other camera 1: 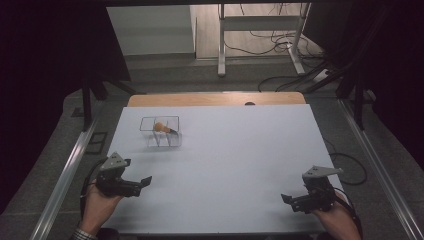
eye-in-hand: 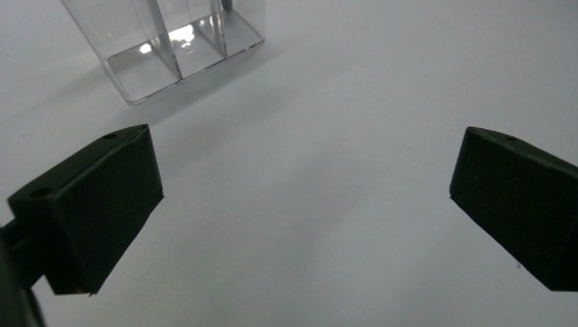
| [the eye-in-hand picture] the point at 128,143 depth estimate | 7.4 cm |
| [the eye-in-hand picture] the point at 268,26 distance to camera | 27.2 cm |
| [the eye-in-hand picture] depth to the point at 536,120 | 23.8 cm |
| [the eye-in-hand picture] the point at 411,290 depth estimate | 16.9 cm |
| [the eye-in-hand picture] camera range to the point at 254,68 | 24.5 cm |
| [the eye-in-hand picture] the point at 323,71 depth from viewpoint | 24.9 cm |
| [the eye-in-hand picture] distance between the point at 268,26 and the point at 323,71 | 7.3 cm |
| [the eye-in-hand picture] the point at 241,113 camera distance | 22.2 cm |
